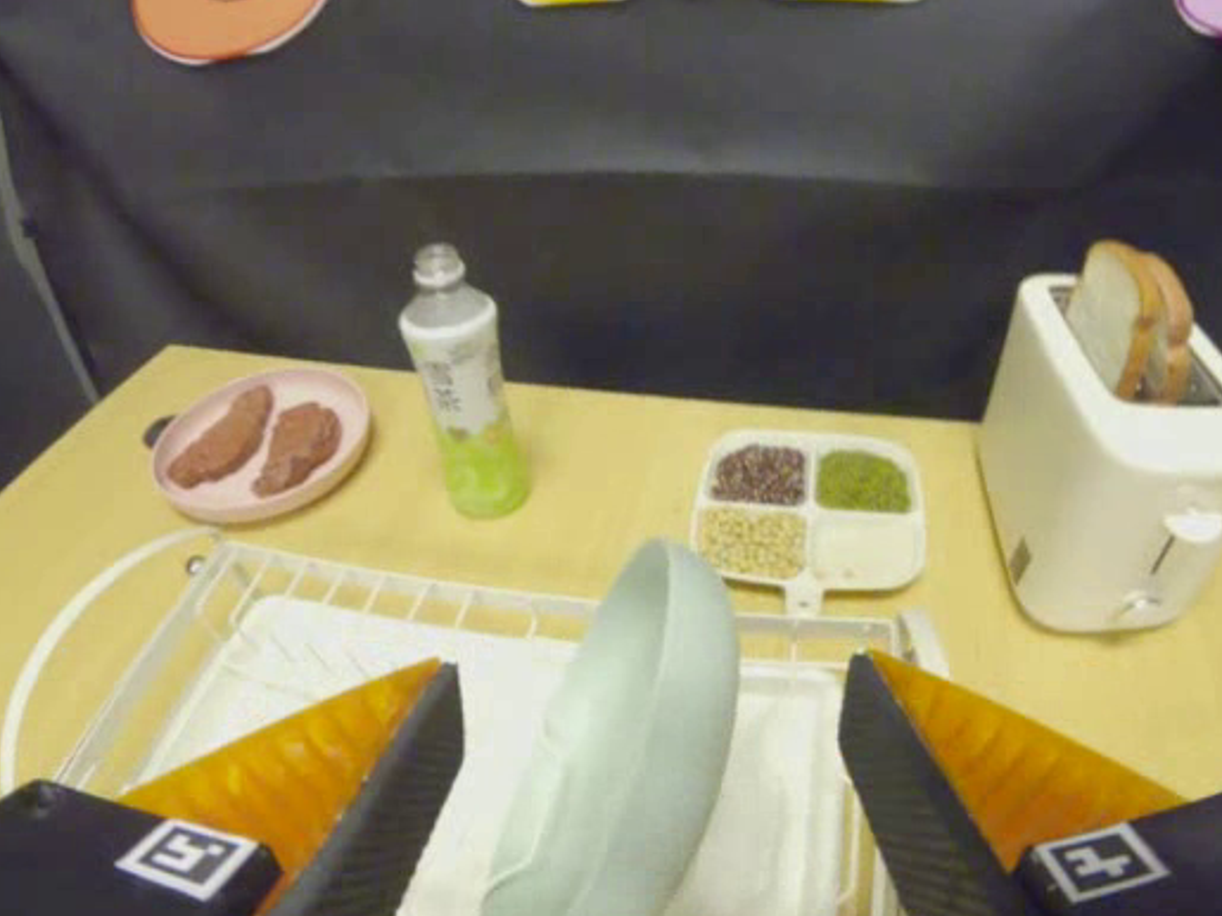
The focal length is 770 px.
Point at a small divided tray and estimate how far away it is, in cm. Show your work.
Pixel: (812, 509)
Endpoints: (693, 514), (927, 531)
Apparent size = √((927 − 693)² + (531 − 514)²) = 235 px
True size ≈ 16.4 cm
Depth = focal length × true size ÷ apparent size = 770 × 16.4 ÷ 235 = 53.7 cm
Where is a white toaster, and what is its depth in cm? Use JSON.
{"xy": [1116, 490], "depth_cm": 34.8}
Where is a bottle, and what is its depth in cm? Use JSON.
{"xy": [463, 383], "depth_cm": 46.7}
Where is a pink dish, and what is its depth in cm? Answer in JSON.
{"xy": [262, 444], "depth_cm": 58.5}
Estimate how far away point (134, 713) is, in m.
0.34
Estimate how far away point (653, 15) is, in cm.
54.8
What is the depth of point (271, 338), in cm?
78.4
